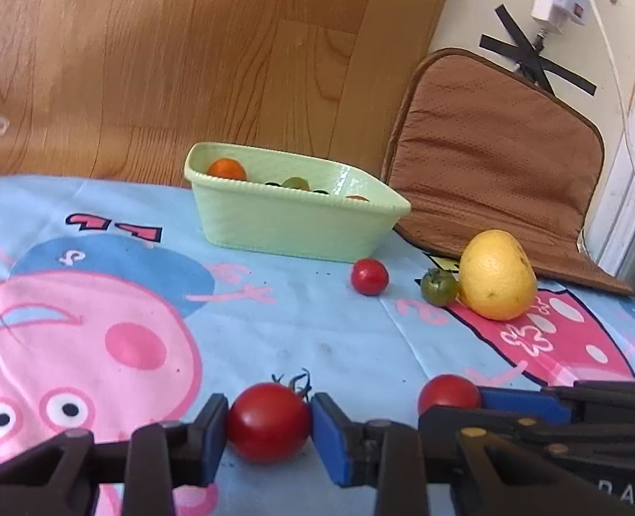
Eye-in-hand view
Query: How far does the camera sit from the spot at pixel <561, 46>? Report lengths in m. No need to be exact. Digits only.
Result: 0.49
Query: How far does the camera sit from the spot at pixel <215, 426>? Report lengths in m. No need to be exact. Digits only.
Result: 0.12
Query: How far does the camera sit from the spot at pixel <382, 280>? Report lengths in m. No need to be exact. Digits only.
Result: 0.28
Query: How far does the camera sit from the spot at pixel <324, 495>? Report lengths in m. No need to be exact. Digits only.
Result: 0.14
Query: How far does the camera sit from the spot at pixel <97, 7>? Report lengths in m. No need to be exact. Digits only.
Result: 0.35
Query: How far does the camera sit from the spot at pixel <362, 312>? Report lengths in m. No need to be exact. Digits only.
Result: 0.27
